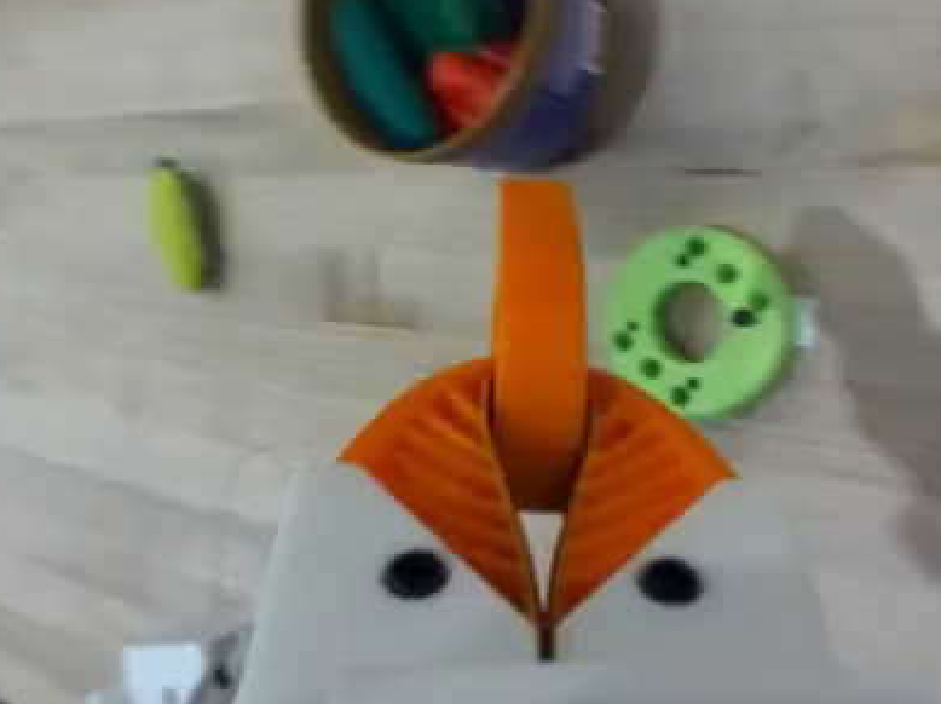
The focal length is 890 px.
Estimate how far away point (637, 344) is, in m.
0.42
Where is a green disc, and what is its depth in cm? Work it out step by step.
Position in the image: (690, 255)
Opposite edges: (620, 266), (782, 372)
Apparent size = √((782 − 620)² + (372 − 266)²) = 194 px
Real size ≈ 9.1 cm
Distance from the camera = focal length × real size ÷ apparent size = 890 × 9.1 ÷ 194 = 41.7 cm
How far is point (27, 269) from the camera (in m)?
0.73
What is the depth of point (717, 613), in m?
0.11
